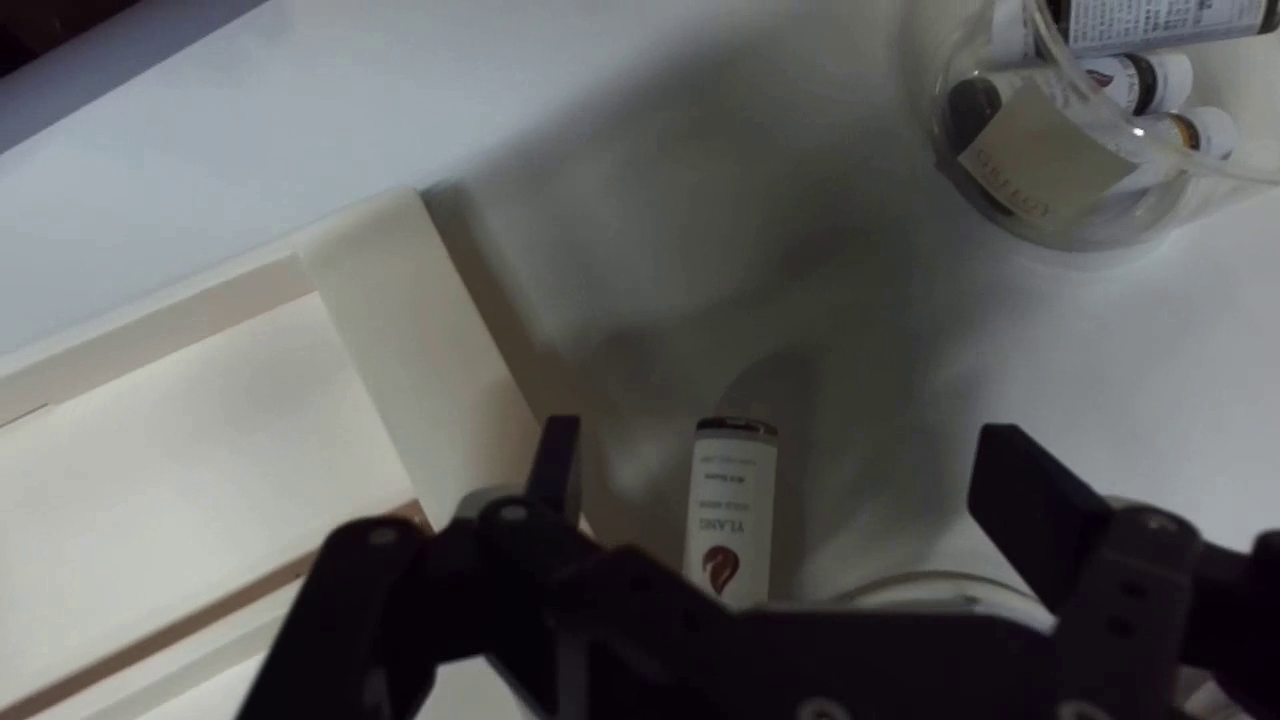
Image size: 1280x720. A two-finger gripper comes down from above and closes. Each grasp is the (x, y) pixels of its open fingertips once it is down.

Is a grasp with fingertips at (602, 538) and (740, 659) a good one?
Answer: No

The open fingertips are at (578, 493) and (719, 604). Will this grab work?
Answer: No

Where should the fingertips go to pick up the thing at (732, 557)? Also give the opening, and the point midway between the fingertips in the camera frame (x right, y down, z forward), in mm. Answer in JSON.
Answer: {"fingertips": [[645, 496], [799, 516]], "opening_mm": 46, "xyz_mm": [23, 42, 215]}

